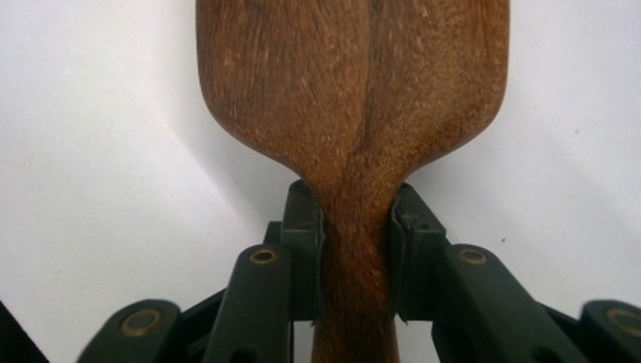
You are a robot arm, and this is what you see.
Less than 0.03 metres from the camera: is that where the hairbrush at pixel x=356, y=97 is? no
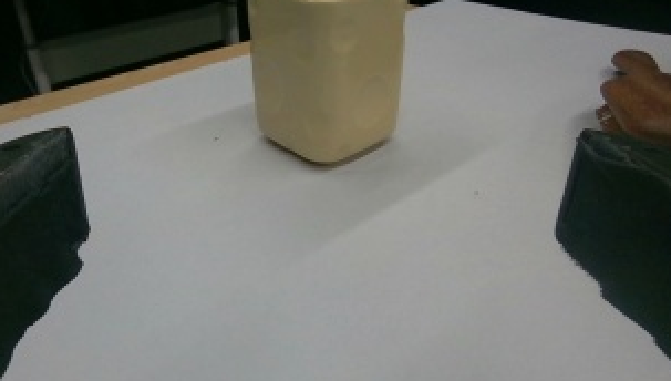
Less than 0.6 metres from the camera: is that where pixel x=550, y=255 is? yes
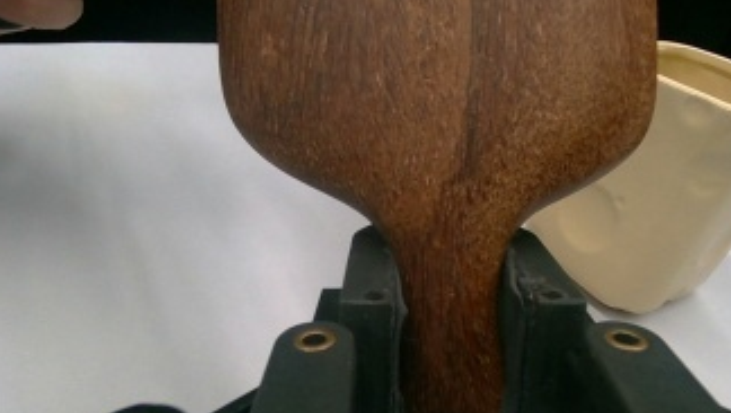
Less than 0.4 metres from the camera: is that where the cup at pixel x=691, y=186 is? yes
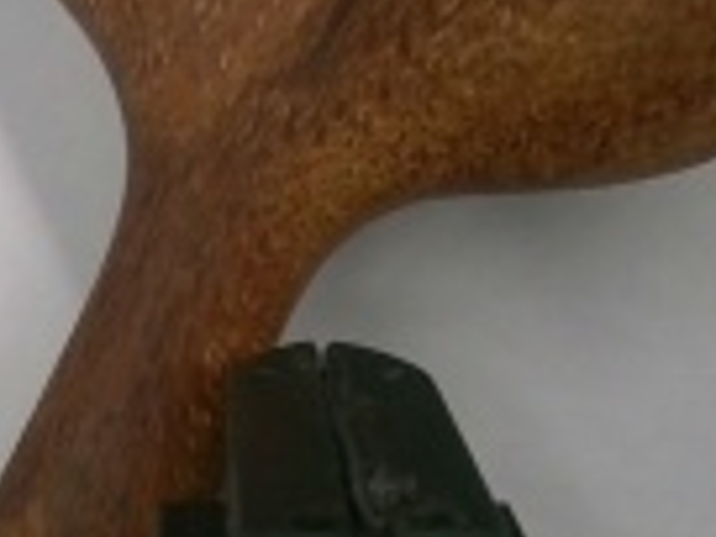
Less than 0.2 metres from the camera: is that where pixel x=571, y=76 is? yes
